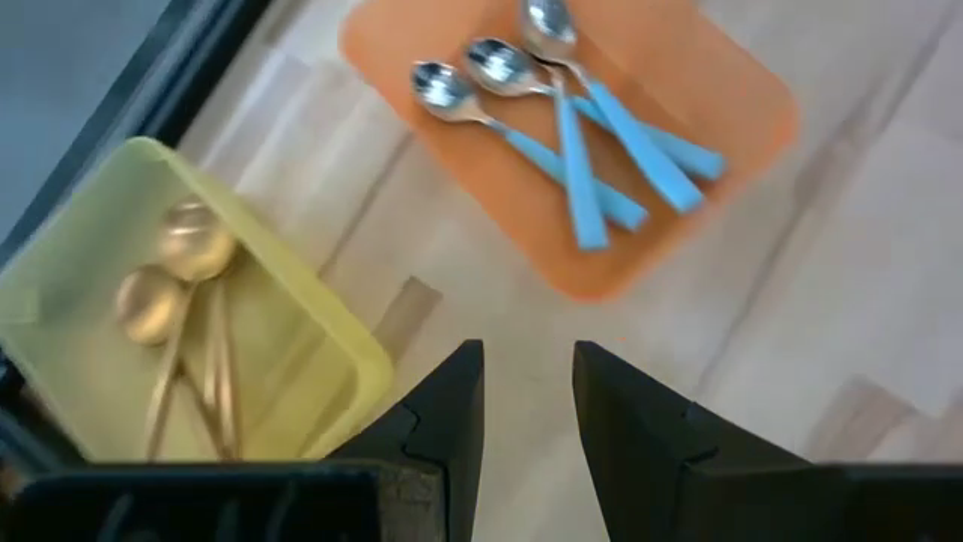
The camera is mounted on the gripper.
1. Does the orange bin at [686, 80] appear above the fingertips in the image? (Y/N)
Y
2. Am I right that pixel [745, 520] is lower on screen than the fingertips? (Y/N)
Y
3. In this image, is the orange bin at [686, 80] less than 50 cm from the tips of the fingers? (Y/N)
Y
